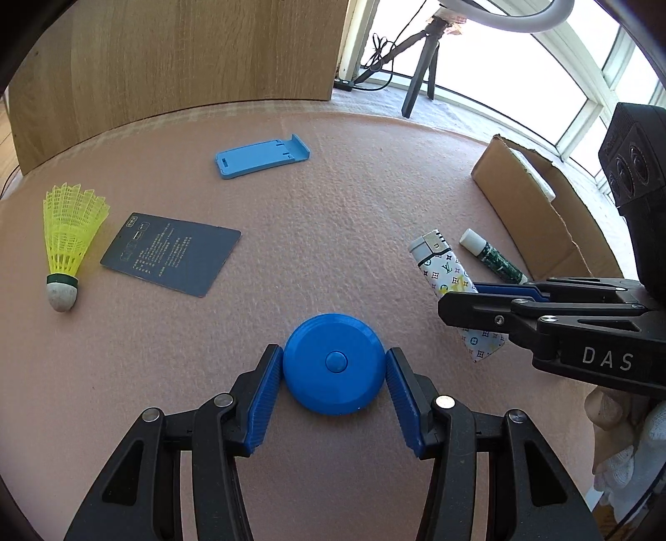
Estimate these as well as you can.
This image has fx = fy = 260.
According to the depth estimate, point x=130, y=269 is 12.8 centimeters from the camera.
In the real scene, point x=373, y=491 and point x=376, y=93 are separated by 50.3 centimeters, point to point.
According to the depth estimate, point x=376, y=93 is 34.7 centimeters from the camera.
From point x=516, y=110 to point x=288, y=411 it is 89.0 centimeters.
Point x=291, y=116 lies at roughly 24.5 centimeters from the camera.
